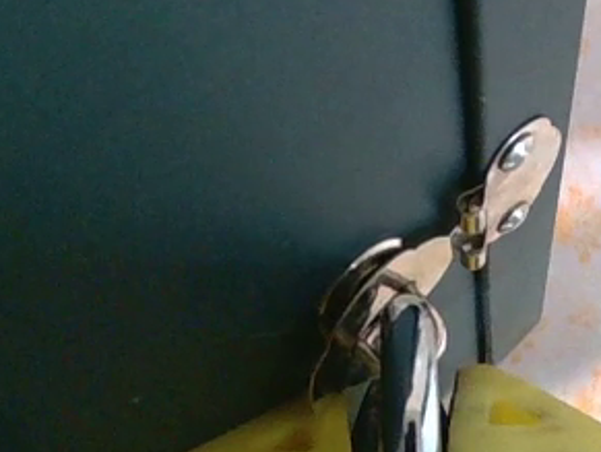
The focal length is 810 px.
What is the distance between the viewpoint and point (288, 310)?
0.086 m

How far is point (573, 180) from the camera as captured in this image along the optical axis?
620 millimetres

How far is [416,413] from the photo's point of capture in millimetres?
72

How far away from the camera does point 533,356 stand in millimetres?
624

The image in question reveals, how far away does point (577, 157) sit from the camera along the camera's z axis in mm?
620

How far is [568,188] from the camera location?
621 millimetres
